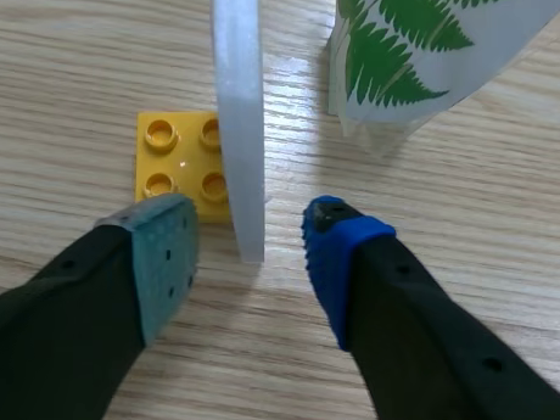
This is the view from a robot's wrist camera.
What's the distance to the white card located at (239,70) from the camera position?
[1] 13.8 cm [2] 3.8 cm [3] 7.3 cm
[3] 7.3 cm

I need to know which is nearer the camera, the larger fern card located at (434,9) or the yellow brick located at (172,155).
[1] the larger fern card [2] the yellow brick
[1] the larger fern card

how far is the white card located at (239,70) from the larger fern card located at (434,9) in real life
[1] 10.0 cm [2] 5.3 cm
[2] 5.3 cm

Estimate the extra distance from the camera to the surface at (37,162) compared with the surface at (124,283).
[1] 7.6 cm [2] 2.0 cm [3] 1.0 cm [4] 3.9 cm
[1] 7.6 cm

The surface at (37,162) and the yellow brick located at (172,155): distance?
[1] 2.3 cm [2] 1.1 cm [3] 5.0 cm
[3] 5.0 cm

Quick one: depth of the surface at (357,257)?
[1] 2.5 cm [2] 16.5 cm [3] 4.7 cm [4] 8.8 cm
[4] 8.8 cm

